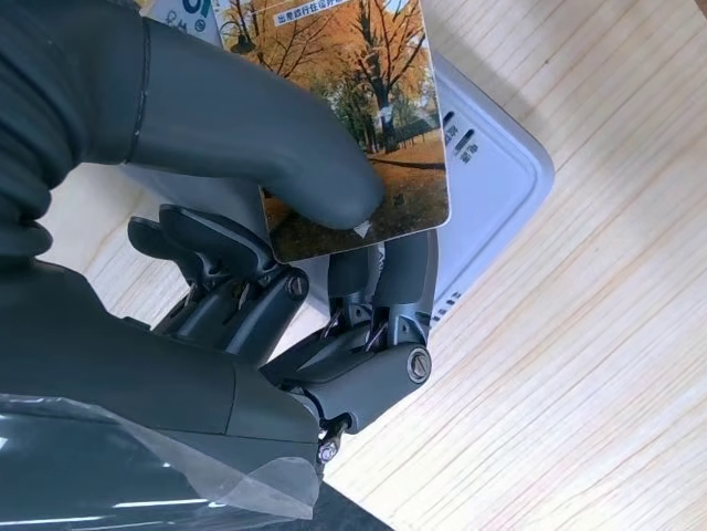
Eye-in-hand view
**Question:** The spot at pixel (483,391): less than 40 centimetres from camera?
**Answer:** Yes

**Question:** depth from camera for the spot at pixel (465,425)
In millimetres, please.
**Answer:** 211 millimetres

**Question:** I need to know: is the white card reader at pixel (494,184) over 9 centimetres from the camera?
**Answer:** Yes

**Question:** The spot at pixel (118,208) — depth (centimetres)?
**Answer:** 18.9 centimetres

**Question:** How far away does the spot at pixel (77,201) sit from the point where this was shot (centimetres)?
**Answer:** 18.9 centimetres

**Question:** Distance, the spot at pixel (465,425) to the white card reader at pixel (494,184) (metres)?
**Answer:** 0.112 metres

